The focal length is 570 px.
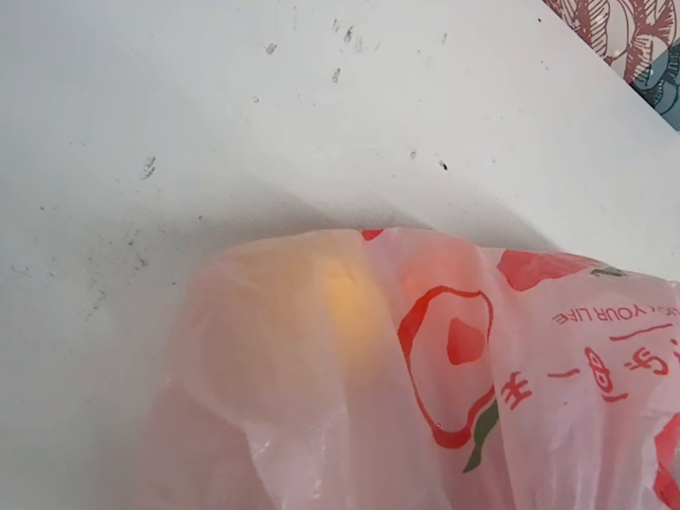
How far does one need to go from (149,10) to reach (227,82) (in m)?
0.047

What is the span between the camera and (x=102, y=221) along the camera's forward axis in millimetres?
264

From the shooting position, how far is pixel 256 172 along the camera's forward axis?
30.8 cm

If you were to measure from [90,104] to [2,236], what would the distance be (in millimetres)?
70

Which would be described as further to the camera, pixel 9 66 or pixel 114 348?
pixel 9 66

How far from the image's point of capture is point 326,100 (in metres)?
0.351

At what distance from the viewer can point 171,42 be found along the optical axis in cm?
31.8

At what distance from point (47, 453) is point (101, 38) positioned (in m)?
0.178

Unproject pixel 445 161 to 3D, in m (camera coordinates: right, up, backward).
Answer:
(0.072, 0.058, -0.380)

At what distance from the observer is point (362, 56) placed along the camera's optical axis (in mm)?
382

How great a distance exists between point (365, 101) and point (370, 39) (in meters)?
0.051

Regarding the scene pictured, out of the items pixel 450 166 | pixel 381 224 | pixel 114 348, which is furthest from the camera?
pixel 450 166

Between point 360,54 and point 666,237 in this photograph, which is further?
point 666,237

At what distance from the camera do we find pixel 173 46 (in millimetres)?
317

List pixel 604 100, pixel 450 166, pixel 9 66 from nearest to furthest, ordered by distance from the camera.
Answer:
pixel 9 66 < pixel 450 166 < pixel 604 100

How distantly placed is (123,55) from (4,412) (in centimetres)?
16.1

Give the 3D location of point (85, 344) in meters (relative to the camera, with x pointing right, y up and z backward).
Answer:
(-0.094, -0.033, -0.241)

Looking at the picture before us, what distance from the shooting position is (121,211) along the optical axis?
270mm

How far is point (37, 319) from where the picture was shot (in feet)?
0.780

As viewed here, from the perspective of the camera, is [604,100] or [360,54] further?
[604,100]

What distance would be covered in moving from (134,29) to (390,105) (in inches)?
5.77

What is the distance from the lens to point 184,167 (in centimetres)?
29.1

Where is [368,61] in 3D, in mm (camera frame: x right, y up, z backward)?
(22, 116, -382)
